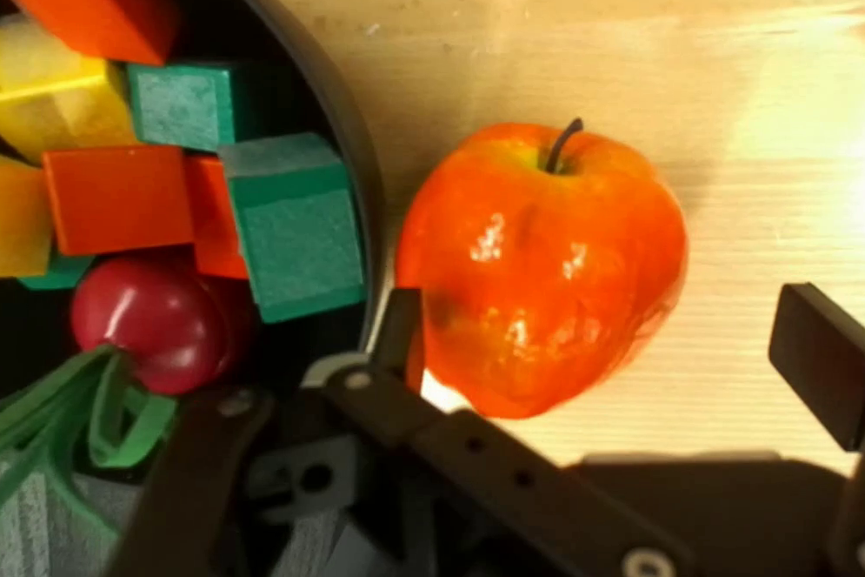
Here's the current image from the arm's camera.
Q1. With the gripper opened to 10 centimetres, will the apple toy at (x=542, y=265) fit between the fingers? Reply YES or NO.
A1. YES

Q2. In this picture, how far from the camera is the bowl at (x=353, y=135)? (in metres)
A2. 0.187 metres.

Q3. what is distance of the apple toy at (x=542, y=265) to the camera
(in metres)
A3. Looks like 0.167 metres.

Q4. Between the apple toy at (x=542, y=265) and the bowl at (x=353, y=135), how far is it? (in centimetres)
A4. Roughly 6.9 centimetres in a straight line.

